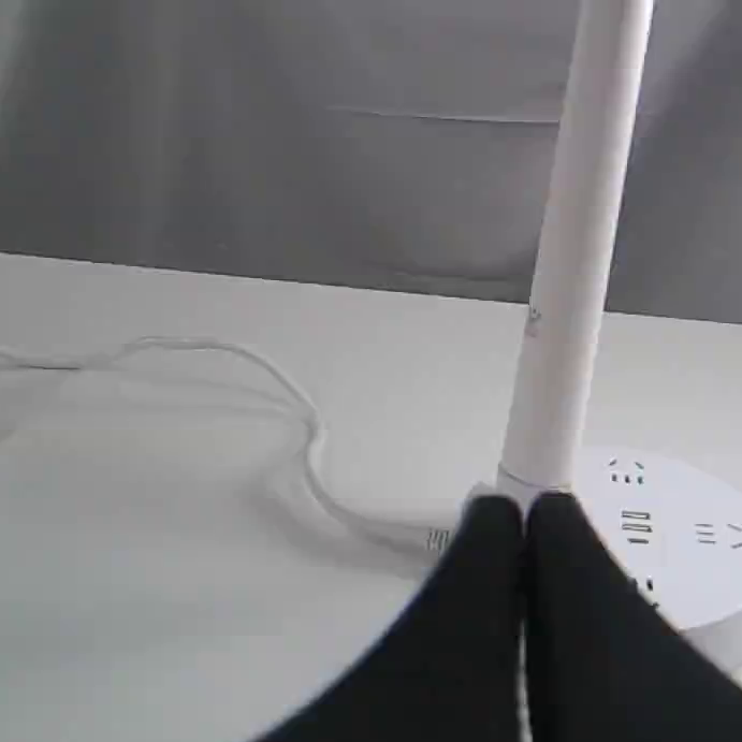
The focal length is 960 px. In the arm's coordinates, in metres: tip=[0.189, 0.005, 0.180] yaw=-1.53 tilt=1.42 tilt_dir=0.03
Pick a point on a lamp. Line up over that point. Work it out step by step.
Lamp: at (572, 268)
Where the gripper would land: below the image
Error right in the image ~ 0.031 m
Error up in the image ~ 0.262 m
Image right, in the arm's axes = (cos(yaw), sin(yaw)) = (cos(-1.53), sin(-1.53)) = (0.041, -0.999)
Image up, in the arm's axes = (-sin(yaw), cos(yaw)) = (0.999, 0.041)
Move = error right * image right + error up * image up = 0.031 * (0.041, -0.999) + 0.262 * (0.999, 0.041) = (0.263, -0.020) m
New position = tip + move = (0.189, 0.005) + (0.263, -0.020) = (0.452, -0.015) m
Length of the move = sqrt(0.263**2 + (-0.020)**2) = 0.264 m
Lined up to begin with (within 0.02 m)? 0.264 >= 0.02, so no
